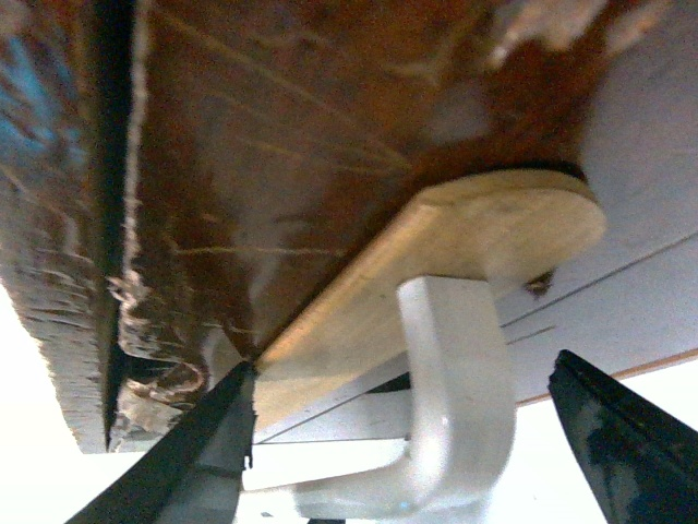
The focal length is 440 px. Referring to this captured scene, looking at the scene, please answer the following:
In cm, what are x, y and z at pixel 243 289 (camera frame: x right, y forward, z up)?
(-1.7, 6.9, -0.4)

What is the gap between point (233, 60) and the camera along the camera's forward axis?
3.4cm

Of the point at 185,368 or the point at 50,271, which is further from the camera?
the point at 185,368

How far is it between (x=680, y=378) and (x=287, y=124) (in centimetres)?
19.4

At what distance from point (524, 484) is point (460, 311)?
0.693 ft

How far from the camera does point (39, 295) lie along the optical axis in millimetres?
70

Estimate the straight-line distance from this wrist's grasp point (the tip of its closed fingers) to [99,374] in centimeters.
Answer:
6.9

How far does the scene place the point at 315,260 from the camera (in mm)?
61

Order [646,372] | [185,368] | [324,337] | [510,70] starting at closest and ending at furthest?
[510,70], [324,337], [185,368], [646,372]

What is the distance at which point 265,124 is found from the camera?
0.131 feet

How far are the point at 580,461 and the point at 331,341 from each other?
0.059m

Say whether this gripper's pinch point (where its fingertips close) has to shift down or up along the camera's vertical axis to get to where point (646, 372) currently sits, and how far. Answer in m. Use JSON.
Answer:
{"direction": "down", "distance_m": 0.020}

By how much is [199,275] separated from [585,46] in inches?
2.16

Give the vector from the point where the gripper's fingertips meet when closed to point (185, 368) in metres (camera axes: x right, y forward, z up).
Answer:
(-0.047, 0.002, -0.002)

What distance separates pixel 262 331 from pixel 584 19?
69mm

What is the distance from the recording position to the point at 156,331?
82 millimetres

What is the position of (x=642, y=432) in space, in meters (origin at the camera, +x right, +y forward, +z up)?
(0.049, 0.072, -0.028)

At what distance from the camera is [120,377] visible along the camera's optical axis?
113 millimetres

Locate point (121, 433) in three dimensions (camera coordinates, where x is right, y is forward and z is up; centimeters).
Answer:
(-8.8, 16.5, -6.4)

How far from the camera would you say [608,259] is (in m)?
0.071

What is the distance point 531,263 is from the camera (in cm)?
6.0

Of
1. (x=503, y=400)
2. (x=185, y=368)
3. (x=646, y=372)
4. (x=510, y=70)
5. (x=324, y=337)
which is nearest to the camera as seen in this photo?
(x=510, y=70)

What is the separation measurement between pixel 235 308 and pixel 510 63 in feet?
0.186

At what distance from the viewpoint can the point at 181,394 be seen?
0.120 metres

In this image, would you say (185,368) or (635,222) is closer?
(635,222)

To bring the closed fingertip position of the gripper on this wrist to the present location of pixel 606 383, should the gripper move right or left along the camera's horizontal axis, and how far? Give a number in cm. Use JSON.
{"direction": "right", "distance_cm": 4.2}

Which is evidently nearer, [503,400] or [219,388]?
[503,400]
